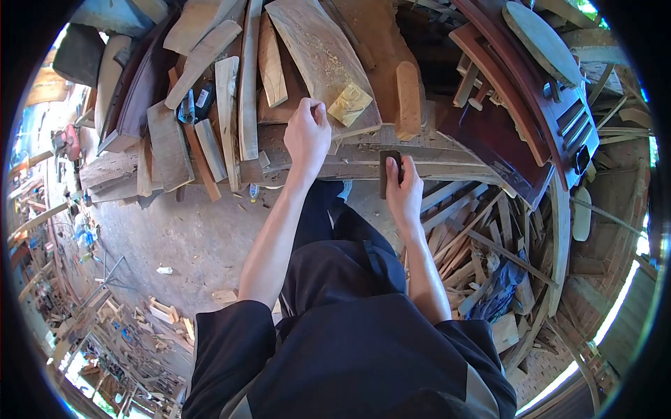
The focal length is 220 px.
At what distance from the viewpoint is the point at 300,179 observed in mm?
344

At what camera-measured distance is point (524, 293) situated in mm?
1176

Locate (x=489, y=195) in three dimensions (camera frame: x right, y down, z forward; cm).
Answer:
(130.3, -16.2, 148.6)

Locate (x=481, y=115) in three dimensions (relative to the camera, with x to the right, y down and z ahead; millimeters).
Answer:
(407, -280, 452)

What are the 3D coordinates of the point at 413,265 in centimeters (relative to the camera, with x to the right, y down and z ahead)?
(15.7, 10.4, 41.0)

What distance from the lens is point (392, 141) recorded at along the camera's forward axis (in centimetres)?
53.8

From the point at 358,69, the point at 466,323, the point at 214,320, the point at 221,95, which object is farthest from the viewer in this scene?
the point at 221,95

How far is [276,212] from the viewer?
352mm

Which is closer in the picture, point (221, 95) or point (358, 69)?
point (358, 69)

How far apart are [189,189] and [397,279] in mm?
1600

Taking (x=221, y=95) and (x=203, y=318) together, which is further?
(x=221, y=95)

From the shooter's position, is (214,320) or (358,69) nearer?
(214,320)

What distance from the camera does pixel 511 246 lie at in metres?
1.323

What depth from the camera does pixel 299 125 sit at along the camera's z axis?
1.116ft

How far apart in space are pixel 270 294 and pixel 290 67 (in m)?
0.522

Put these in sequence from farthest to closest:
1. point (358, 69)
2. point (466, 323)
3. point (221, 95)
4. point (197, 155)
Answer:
point (197, 155) → point (221, 95) → point (358, 69) → point (466, 323)

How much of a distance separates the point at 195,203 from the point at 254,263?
144.1 centimetres

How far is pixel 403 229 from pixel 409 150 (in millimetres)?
370

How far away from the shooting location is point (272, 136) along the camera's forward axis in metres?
0.527

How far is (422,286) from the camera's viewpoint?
39.8cm

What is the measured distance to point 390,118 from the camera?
1.540 feet

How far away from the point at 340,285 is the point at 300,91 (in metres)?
0.471

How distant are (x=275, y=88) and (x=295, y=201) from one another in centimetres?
29.0
